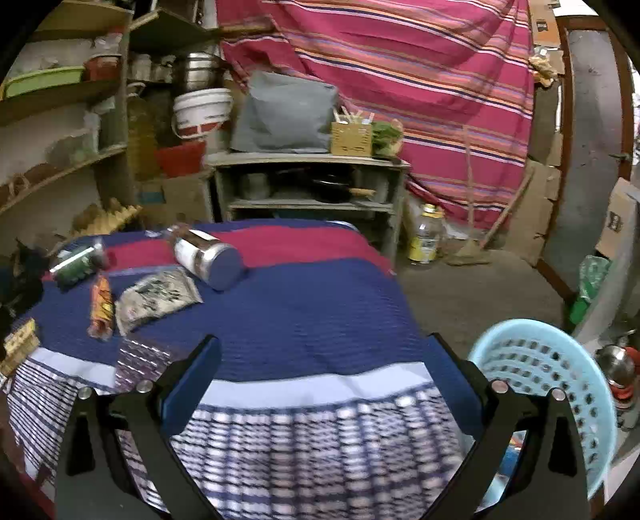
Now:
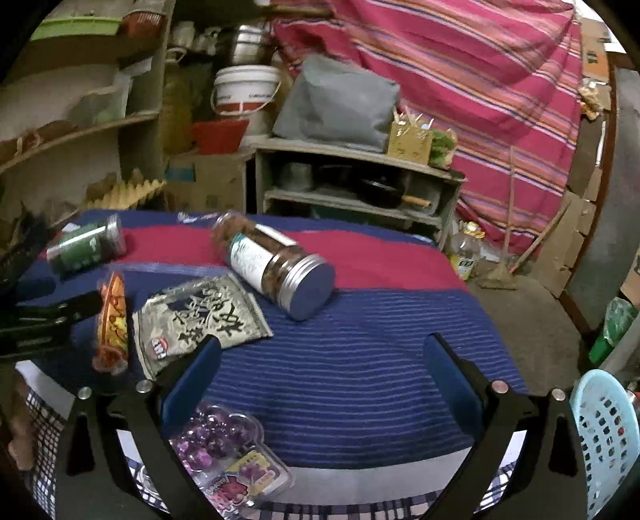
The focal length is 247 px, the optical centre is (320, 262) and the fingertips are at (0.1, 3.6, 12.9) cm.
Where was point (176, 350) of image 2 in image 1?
[141, 315]
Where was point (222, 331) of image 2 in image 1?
[167, 300]
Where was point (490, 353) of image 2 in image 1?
[373, 304]
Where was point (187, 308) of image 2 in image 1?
[148, 291]
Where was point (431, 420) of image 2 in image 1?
[295, 350]
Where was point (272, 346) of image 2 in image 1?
[200, 308]
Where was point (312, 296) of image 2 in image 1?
[224, 273]
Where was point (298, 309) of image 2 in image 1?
[214, 282]
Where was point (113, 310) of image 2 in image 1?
[102, 299]
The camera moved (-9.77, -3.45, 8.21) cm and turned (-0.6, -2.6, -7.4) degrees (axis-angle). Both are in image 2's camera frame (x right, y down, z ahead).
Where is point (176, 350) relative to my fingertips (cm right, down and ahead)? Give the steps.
In image 1: (141, 315)
Lens distortion: too large to triangulate
Depth by eye ≈ 15.4 cm
Right of the camera ≈ -10.9 cm
Down from the camera ≈ 6.6 cm
From the fingertips = (right, down, depth) - fingertips = (-10.9, 6.6, 15.4) - (0.1, 3.6, 12.9) = (-11.0, 3.0, 2.5) cm
Would the fingertips close on that exact spot? no
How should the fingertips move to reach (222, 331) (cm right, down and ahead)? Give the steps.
In image 1: (167, 300)
Lens distortion: large, but it has little effect on this depth
Corrected for the turn = (167, 300) rotated by (0.6, 2.6, 7.4) degrees = (179, 278)
Parallax in y = 278 - 331 = -53 px
Pixels from centre = 278 - 262 = 16 px
Depth = (focal length * move down - pixels from centre * move ahead) / parallax = (247 * (-3.45) - 16 * 8.21) / (-53) = (-852.15 - 131.36) / (-53) = -983.51 / (-53) = 18.6 cm
Right of the camera ≈ -8.1 cm
Down from the camera ≈ 5.6 cm
From the fingertips = (right, down, depth) - fingertips = (-8.1, 5.6, 18.6) - (0.1, 3.6, 12.9) = (-8.2, 2.0, 5.7) cm
Would the fingertips close on that exact spot? no
